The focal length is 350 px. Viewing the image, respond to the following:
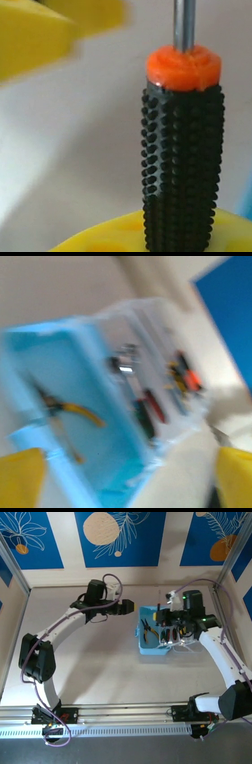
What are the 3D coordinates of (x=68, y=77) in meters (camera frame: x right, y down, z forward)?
(-0.087, -0.075, 0.555)

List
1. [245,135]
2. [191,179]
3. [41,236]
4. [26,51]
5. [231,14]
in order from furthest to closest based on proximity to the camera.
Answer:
[41,236]
[231,14]
[245,135]
[26,51]
[191,179]

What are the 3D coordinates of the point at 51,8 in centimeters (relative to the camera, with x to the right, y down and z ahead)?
(-4.5, -7.1, 21.5)

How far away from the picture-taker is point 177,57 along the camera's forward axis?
0.197ft

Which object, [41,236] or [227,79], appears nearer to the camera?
[227,79]

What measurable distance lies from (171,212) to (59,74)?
52.8 cm

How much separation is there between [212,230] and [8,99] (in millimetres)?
609

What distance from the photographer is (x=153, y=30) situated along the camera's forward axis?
473 millimetres

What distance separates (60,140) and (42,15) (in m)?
0.40

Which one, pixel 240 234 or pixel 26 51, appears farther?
pixel 26 51

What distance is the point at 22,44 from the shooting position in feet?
0.42

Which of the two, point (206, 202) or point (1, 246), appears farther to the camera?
point (1, 246)

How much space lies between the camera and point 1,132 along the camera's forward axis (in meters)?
0.62

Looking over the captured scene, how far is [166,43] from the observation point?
1.478 feet

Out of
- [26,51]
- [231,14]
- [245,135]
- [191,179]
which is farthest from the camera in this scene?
[231,14]

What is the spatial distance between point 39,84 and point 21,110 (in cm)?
5.1

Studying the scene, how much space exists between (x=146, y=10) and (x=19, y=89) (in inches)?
10.66

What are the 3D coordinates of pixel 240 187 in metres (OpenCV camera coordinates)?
(0.112, 0.061, 0.338)

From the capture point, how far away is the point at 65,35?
13.3 cm

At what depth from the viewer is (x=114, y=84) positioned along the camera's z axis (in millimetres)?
488

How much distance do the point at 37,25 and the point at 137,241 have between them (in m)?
0.09

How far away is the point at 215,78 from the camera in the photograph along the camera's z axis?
0.06m

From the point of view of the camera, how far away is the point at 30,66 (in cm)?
13.3
